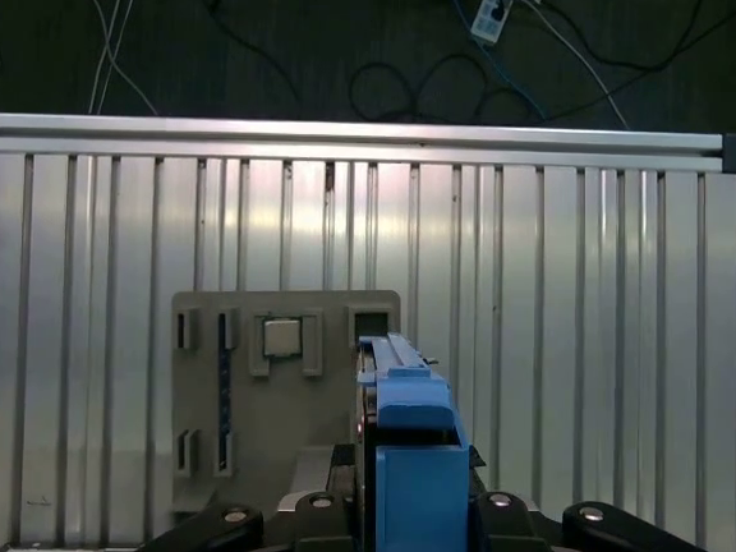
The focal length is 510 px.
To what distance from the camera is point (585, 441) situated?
0.474 m

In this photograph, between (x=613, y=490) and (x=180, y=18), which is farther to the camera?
(x=180, y=18)

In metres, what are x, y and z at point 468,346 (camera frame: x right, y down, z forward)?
(0.094, 0.066, 0.475)

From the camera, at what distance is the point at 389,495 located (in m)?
0.116

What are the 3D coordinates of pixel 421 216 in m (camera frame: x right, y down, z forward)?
(0.050, -0.056, 0.477)

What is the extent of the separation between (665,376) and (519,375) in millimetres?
141

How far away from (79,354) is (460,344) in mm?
352

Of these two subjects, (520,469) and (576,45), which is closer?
(520,469)

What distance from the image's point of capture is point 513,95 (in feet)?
4.382

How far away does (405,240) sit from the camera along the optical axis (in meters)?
0.476

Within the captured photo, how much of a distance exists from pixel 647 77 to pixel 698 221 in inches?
42.82

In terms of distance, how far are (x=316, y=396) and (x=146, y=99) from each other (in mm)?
1155

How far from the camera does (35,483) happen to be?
1.503 ft

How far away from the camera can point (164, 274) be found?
468mm

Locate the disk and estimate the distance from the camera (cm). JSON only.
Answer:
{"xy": [412, 464], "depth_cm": 11.6}

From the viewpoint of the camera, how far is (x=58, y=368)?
1.514 feet

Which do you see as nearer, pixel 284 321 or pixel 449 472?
pixel 449 472

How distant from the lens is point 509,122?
133.5 cm

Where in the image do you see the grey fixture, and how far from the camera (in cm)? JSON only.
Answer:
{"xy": [283, 382], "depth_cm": 46.0}
